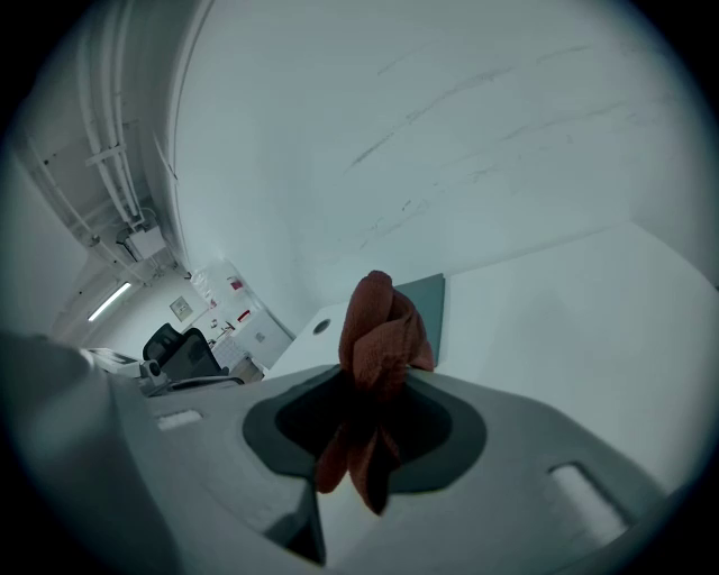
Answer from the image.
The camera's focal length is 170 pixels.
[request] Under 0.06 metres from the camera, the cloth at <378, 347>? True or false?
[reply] false
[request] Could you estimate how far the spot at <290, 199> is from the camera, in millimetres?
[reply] It's about 464 millimetres away.
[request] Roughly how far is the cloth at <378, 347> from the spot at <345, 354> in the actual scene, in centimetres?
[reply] It comes to 2.4 centimetres.
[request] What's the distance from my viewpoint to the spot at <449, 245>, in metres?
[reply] Roughly 0.332 metres.
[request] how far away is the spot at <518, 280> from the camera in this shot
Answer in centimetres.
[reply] 22.8 centimetres from the camera.
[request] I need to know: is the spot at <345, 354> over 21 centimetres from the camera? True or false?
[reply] false
